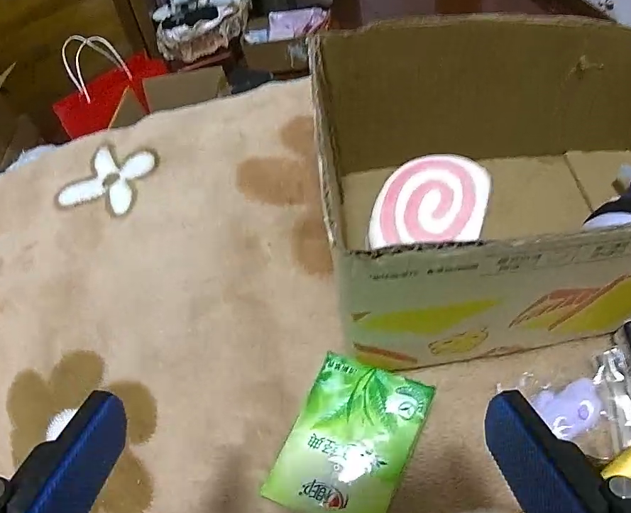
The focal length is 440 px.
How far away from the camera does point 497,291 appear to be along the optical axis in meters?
0.149

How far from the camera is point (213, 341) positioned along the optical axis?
0.238 metres

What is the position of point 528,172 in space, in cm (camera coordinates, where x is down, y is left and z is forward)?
(-5.8, -14.6, 27.2)

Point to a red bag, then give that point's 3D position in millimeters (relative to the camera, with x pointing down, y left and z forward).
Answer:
(107, 91), at (-314, 389, 719)

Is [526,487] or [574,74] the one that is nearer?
[526,487]

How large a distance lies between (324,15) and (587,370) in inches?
45.01

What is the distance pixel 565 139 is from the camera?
0.266 m

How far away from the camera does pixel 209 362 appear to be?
0.231m

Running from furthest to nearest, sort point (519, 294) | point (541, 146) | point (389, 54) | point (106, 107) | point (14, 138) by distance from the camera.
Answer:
point (14, 138) → point (106, 107) → point (541, 146) → point (389, 54) → point (519, 294)

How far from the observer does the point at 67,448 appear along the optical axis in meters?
0.075

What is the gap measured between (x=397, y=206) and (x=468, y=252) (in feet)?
0.259

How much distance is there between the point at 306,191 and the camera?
0.291 metres

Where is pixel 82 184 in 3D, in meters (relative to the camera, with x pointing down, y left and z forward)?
(-0.063, 0.198, 0.334)

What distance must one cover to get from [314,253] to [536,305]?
0.449ft

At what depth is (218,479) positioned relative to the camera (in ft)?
0.633

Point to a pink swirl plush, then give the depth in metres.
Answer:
[430, 208], 0.197 metres

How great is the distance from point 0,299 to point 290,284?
232mm

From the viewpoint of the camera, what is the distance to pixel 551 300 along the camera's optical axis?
0.159m

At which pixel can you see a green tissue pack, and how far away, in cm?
(348, 446), 16.8 cm

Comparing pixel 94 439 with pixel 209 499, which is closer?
pixel 94 439

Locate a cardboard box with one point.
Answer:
(561, 297)
